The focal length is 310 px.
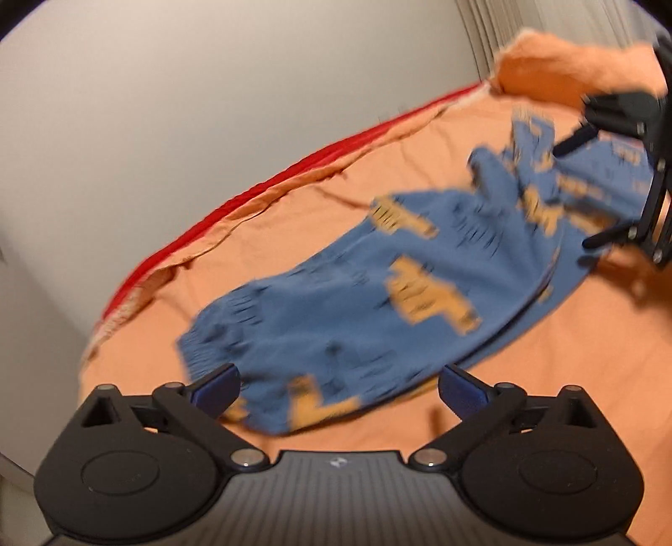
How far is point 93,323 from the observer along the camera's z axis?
1105 millimetres

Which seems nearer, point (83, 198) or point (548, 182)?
point (548, 182)

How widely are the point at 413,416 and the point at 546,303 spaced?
12.4 centimetres

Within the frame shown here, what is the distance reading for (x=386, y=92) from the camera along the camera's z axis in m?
1.552

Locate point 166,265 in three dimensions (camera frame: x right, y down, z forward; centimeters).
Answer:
(-26.0, -3.7, 41.2)

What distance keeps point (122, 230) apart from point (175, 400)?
1.355 metres

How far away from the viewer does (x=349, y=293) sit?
249 mm

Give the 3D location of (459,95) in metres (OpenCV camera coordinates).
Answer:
(0.334, -0.551, 0.716)

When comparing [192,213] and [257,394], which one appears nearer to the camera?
[257,394]

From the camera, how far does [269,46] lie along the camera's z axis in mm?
1094

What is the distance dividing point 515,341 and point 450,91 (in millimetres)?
2306

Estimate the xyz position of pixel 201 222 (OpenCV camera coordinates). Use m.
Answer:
(-0.273, -0.132, 0.559)

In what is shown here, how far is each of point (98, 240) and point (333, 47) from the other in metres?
1.455

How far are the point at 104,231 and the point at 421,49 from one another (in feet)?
6.859

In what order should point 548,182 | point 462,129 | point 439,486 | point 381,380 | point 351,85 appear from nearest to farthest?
point 439,486, point 381,380, point 548,182, point 462,129, point 351,85

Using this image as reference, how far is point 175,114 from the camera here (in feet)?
3.337

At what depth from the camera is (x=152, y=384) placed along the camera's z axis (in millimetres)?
265

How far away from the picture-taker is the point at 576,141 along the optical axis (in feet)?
0.629

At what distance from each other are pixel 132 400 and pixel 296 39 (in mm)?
1652

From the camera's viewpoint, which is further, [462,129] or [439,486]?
[462,129]

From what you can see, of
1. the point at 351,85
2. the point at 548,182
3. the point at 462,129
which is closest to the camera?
the point at 548,182

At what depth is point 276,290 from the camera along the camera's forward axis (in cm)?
24.9

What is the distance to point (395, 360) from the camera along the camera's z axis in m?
0.199
